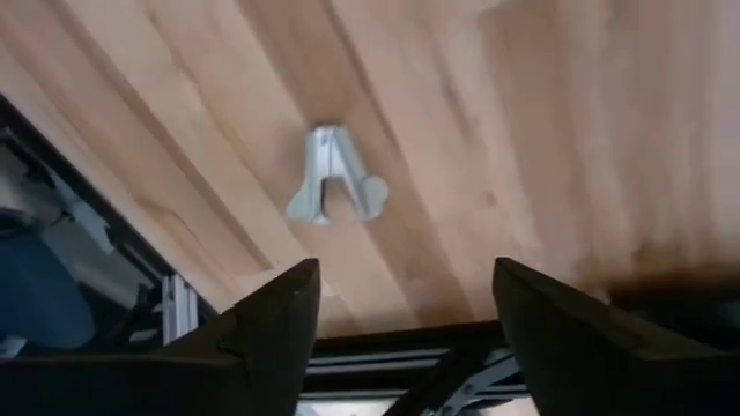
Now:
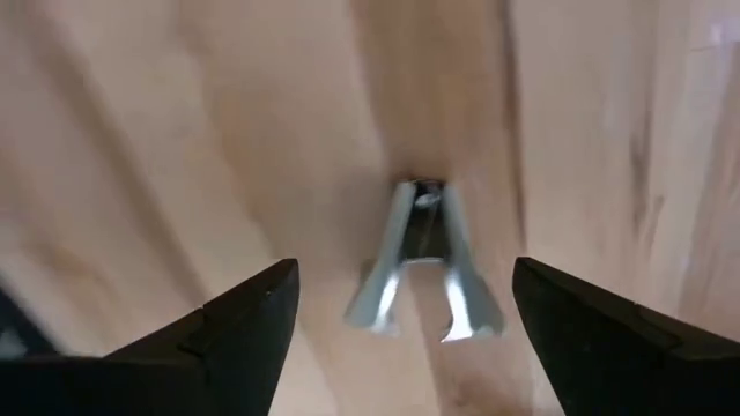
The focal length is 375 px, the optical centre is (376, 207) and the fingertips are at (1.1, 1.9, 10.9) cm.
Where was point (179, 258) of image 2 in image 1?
[213, 197]
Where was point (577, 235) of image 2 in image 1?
[432, 146]
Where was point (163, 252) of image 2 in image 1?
[204, 194]
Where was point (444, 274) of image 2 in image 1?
[345, 183]
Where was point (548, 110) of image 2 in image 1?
[382, 70]
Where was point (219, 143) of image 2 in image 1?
[217, 127]
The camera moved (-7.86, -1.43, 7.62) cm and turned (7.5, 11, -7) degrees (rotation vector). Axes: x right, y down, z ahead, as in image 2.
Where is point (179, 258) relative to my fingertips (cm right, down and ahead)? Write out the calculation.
Same point in image 1: (213, 197)
Lens distortion: small
With the camera's turn undone = (213, 197) rotated by (-7.5, -11, 7) degrees = (118, 221)
Parallax in x = 118 − 179 = -61 px
Pixels from centre = 118 − 376 = -258 px
Depth = (focal length × move right − pixels from centre × move ahead) / parallax = (375 × (-7.86) − (-258) × 7.62) / (-61) = (-2947.5 − (-1965.96)) / (-61) = -981.54 / (-61) = 16.1 cm
Right of the camera = (x − centre x) × depth / focal length = (179 − 376) × 16.1 / 375 = -8.5 cm
Down from the camera = (y − centre y) × depth / focal length = (258 − 207) × 16.1 / 375 = 2.2 cm
Offset = (right, down, depth) − fingertips = (-8.5, 2.2, 16.1) − (1.1, 1.9, 10.9) = (-9.6, 0.3, 5.2) cm
Between the fingers? no
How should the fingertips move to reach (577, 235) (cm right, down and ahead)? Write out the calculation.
Same point in image 1: (432, 146)
Lens distortion: small
With the camera's turn undone = (432, 146) rotated by (-7.5, -11, 7) degrees = (363, 199)
Parallax in x = 363 − 577 = -214 px
Pixels from centre = 363 − 376 = -13 px
Depth = (focal length × move right − pixels from centre × move ahead) / parallax = (375 × (-7.86) − (-13) × 7.62) / (-214) = (-2947.5 − (-99.06)) / (-214) = -2848.44 / (-214) = 13.3 cm
Right of the camera = (x − centre x) × depth / focal length = (577 − 376) × 13.3 / 375 = 7.1 cm
Down from the camera = (y − centre y) × depth / focal length = (235 − 207) × 13.3 / 375 = 1.0 cm
Offset = (right, down, depth) − fingertips = (7.1, 1.0, 13.3) − (1.1, 1.9, 10.9) = (6.0, -0.9, 2.4) cm
Between the fingers? no
